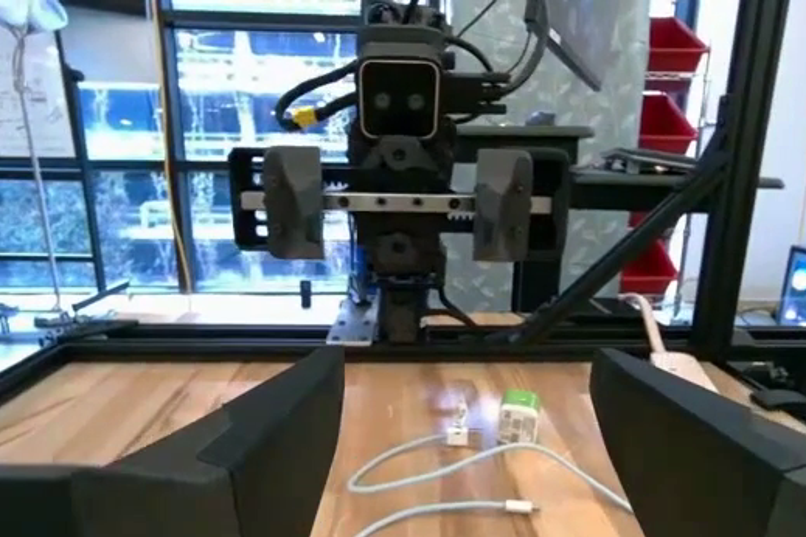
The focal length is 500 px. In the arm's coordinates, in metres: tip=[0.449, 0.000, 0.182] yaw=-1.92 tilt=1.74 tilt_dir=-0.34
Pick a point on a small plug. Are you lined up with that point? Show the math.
Small plug: pixel (517, 508)
Where the gripper would land, going straight down: below the image
Gap right in the image ≈ 0.055 m
Gap up in the image ≈ 0.207 m
Image right, in the arm's axes = (cos(yaw), sin(yaw)) = (cos(-1.92), sin(-1.92)) = (-0.342, -0.940)
Image up, in the arm's axes = (-sin(yaw), cos(yaw)) = (0.940, -0.342)
Move = gap right * image right + gap up * image up = 0.055 * (-0.342, -0.940) + 0.207 * (0.940, -0.342) = (0.176, -0.122) m
Goal = tip + move = (0.449, 0.000) + (0.176, -0.122) = (0.625, -0.122) m
Distance to move = sqrt(0.176^2 + (-0.122)^2) = 0.214 m
Lined up (within 0.02 m)? 0.214 >= 0.02, so no
